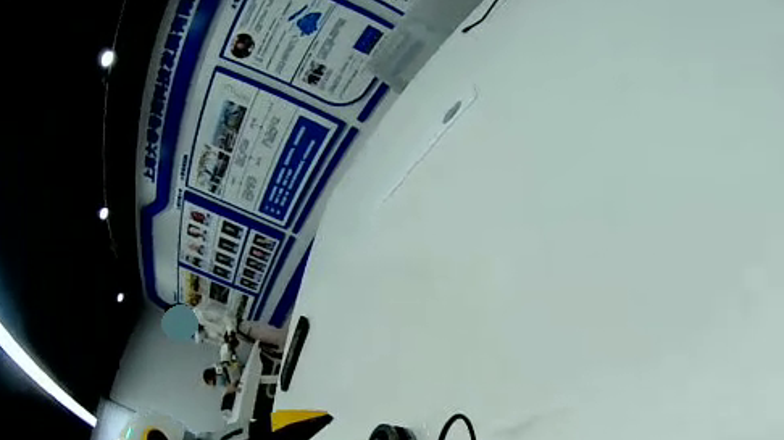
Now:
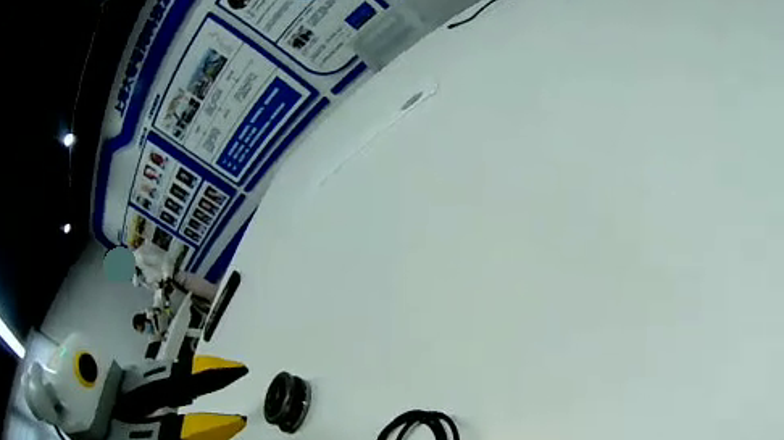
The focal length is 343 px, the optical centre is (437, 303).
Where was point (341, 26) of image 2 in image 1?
[351, 54]
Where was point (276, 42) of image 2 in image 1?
[291, 82]
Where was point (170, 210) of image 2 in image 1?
[221, 263]
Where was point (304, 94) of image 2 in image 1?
[331, 127]
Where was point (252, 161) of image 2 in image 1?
[294, 203]
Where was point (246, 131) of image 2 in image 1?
[282, 174]
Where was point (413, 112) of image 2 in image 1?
[455, 123]
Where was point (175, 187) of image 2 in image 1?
[222, 241]
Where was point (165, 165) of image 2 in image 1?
[208, 221]
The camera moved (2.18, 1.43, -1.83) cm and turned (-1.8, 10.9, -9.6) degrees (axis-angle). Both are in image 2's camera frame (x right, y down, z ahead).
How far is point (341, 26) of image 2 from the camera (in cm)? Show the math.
Match in image 1: (351, 54)
Lens distortion: too large to triangulate
Depth ≈ 142.9 cm
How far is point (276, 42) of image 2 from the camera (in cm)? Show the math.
Match in image 1: (291, 82)
Lens distortion: too large to triangulate
Depth ≈ 143.9 cm
